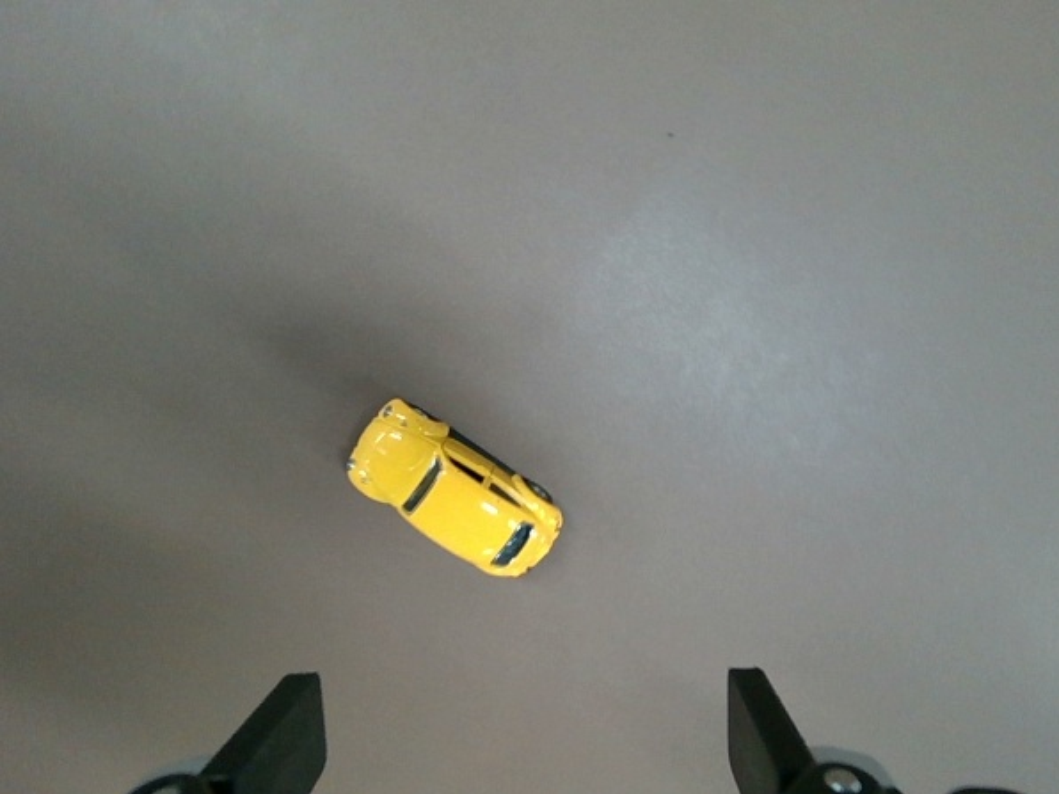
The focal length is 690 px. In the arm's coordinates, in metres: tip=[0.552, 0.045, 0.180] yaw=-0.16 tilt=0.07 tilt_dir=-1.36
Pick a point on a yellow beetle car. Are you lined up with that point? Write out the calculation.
Yellow beetle car: pixel (459, 496)
Where the gripper would land: (537, 498)
Error right in the image ≈ -0.034 m
Error up in the image ≈ 0.006 m
Image right, in the arm's axes = (cos(yaw), sin(yaw)) = (cos(-0.16), sin(-0.16)) = (0.987, -0.159)
Image up, in the arm's axes = (-sin(yaw), cos(yaw)) = (0.159, 0.987)
Move = error right × image right + error up × image up = -0.034 × (0.987, -0.159) + 0.006 × (0.159, 0.987) = (-0.033, 0.011) m
Goal = tip + move = (0.552, 0.045) + (-0.033, 0.011) = (0.519, 0.056) m
Distance to move = √((-0.033)² + 0.011²) = 0.035 m
Lined up (within 0.02 m)? 0.035 ≥ 0.02, so no
